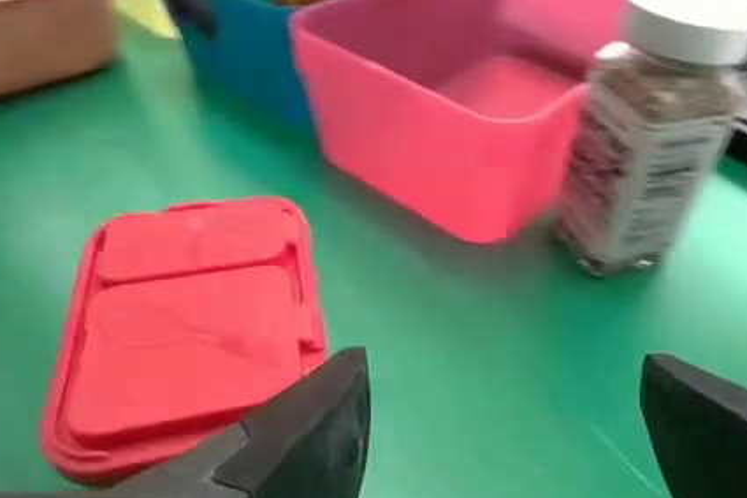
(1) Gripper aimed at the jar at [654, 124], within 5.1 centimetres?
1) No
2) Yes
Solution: 1
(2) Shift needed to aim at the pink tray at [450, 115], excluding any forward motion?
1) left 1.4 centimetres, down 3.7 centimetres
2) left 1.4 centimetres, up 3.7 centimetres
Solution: 2
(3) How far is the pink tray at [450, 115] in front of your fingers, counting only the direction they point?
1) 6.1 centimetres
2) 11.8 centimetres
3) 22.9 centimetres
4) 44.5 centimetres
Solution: 2
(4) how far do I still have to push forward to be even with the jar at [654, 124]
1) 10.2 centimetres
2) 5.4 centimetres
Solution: 1
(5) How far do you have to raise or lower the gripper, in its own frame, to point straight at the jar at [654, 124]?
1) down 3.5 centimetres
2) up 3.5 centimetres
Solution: 2
